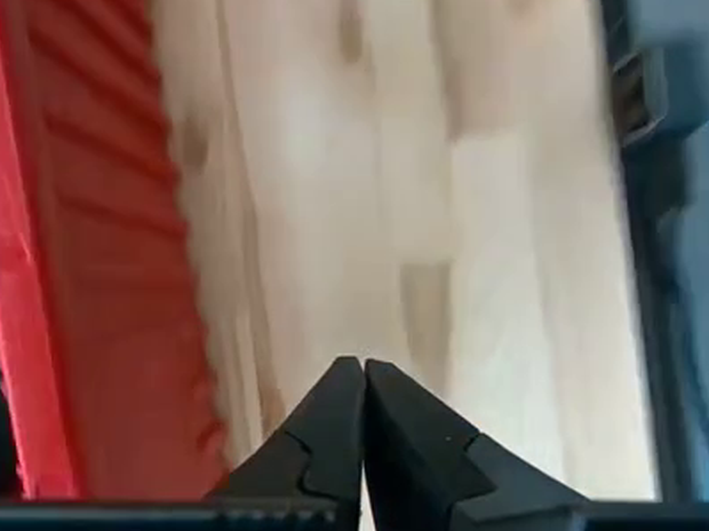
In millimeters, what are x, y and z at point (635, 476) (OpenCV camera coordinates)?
(164, 124, 341)

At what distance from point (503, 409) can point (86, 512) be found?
33.7 centimetres

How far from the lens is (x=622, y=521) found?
36 millimetres

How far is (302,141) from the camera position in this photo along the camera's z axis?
347 mm

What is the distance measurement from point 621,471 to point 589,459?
0.020 meters

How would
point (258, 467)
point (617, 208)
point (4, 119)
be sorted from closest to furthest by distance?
point (258, 467)
point (4, 119)
point (617, 208)

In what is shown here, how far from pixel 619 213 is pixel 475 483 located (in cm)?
31.6

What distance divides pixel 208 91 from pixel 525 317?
0.233 m

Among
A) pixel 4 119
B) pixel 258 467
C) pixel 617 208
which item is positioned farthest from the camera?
pixel 617 208

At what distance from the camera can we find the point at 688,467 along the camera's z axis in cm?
33.4

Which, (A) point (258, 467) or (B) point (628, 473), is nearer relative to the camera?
(A) point (258, 467)

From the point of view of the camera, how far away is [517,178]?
1.125 ft

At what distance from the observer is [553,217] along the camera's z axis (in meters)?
0.342

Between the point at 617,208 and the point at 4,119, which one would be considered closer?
the point at 4,119

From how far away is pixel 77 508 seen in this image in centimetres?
3.4

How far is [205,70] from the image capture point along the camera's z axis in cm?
34.9

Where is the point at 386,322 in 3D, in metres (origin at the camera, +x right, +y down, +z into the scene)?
(0.019, 0.034, 0.347)

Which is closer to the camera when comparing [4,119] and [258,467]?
[258,467]

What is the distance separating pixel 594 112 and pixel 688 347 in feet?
0.473

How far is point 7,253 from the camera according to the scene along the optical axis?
0.154 metres

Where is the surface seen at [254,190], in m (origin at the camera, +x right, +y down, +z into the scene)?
(-0.061, -0.045, 0.349)

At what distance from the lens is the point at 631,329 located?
1.118ft

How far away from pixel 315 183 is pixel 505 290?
5.08 inches
